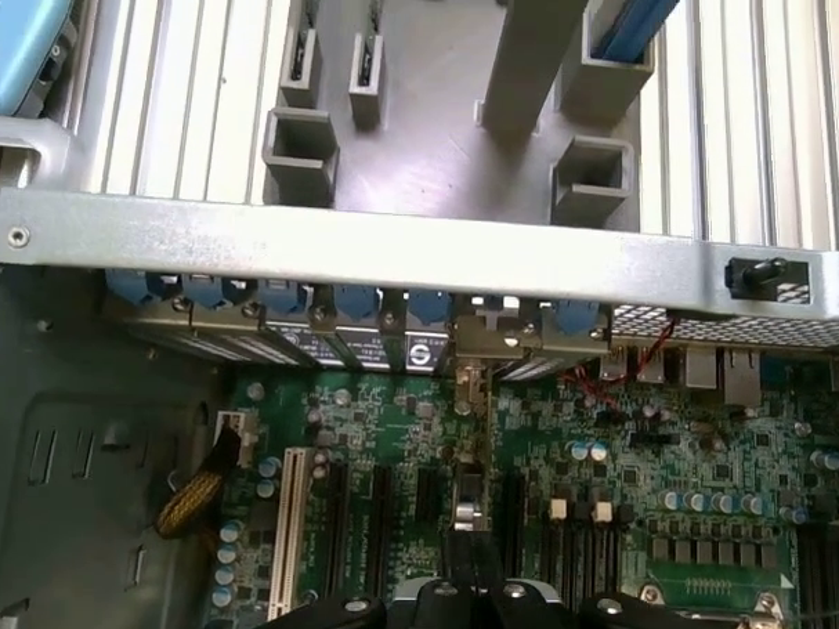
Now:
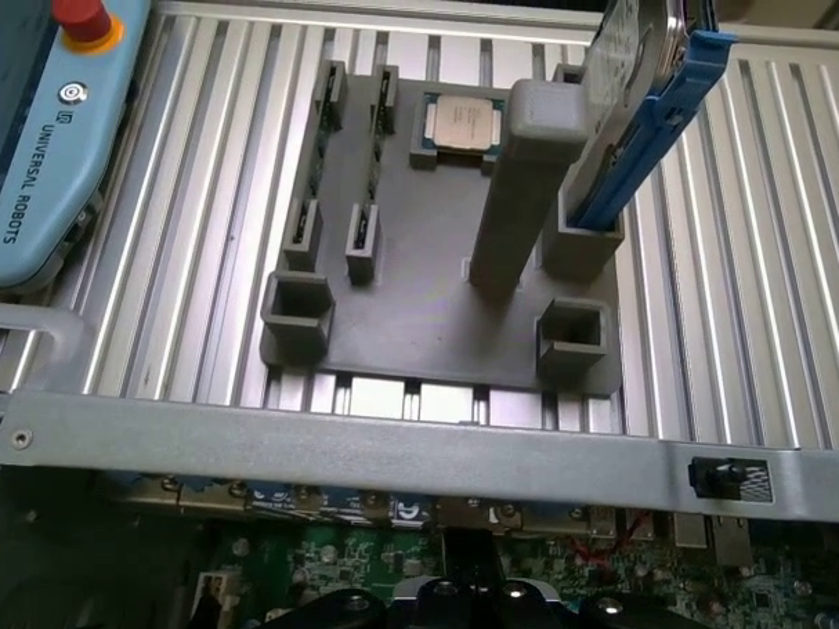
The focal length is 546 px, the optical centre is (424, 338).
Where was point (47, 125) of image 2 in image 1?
out of view
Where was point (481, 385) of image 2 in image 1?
hidden
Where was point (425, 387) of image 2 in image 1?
hidden
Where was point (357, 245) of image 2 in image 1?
[361, 82]
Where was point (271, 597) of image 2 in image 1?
[288, 438]
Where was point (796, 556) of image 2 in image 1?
[800, 401]
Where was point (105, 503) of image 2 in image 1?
[117, 328]
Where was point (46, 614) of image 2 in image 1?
[71, 427]
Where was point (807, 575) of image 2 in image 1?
[808, 417]
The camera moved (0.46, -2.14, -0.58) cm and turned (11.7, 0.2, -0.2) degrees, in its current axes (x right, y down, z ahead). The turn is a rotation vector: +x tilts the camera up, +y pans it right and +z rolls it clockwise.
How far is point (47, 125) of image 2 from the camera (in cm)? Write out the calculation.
Match in image 1: out of view, so can't triangulate
Depth by eye: about 32.2 cm
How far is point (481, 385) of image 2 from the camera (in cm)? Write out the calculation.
Match in image 1: hidden, so can't triangulate
Depth by eye: about 31.1 cm
